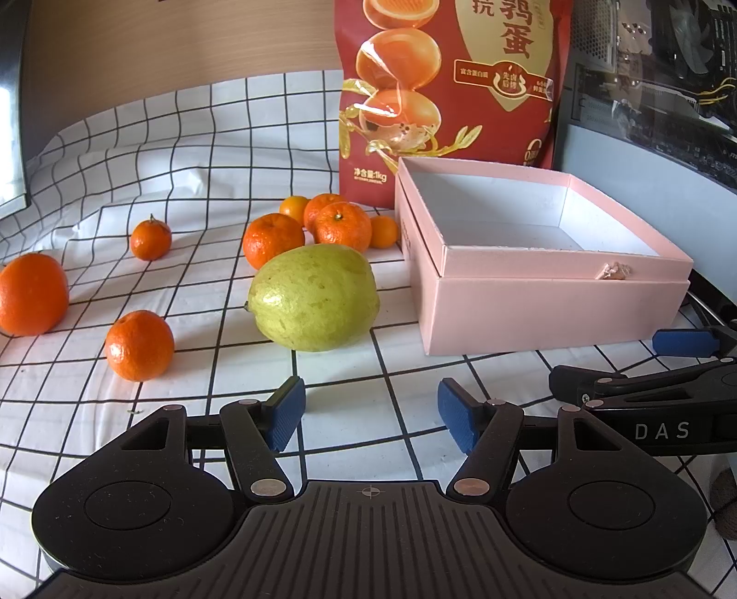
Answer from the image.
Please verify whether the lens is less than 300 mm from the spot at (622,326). Yes.
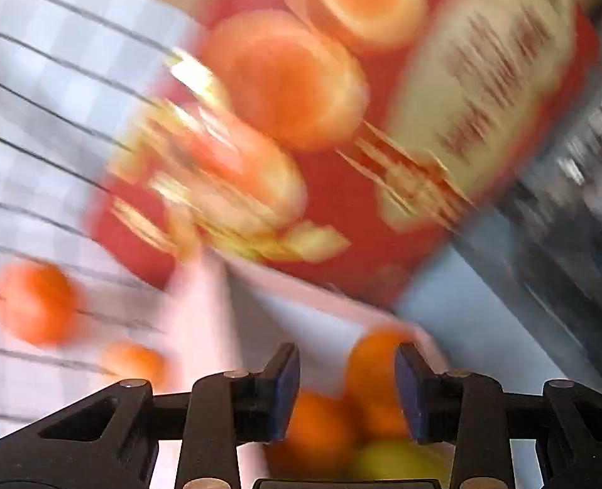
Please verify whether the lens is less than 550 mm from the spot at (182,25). Yes.
